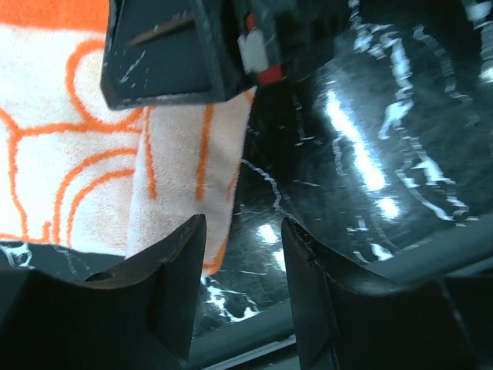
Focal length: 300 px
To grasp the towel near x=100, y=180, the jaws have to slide left.
